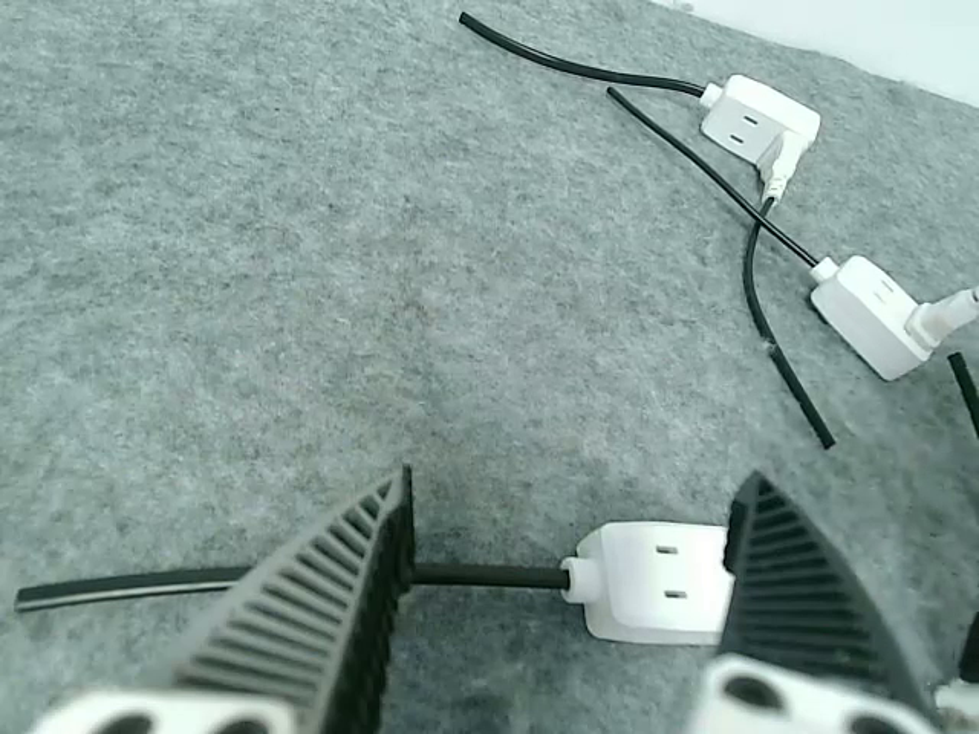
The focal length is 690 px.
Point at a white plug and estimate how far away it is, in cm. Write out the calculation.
Position in the image: (650, 581)
Edge pixels: (644, 643), (648, 522)
Span in the image = √((648 − 644)² + (643 − 522)²) = 121 px
Physical span ≈ 3.1 cm
Depth = focal length × physical span ÷ span in the image = 690 × 3.1 ÷ 121 = 17.7 cm
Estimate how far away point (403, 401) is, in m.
0.208
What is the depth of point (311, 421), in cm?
19.5
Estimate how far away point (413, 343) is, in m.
0.221
